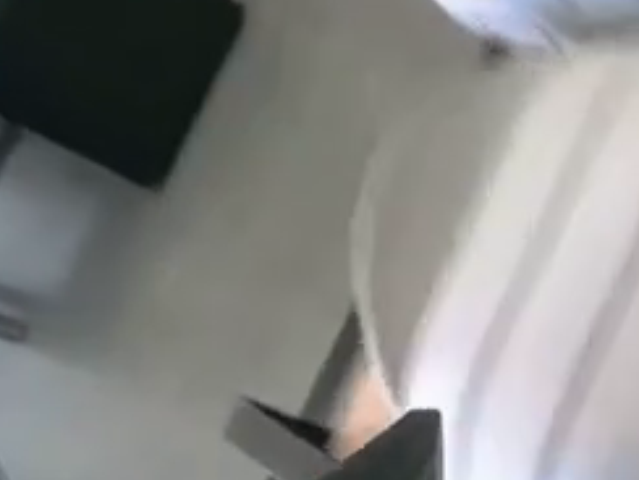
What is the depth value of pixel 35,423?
256 cm
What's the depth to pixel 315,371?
181 cm
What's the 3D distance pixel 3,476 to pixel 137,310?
65 cm
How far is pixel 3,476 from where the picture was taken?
258 cm
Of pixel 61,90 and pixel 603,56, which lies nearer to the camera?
Pixel 603,56
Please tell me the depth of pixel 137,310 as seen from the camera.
241 cm
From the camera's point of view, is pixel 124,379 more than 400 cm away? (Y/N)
N
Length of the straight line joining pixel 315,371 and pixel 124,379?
71 cm
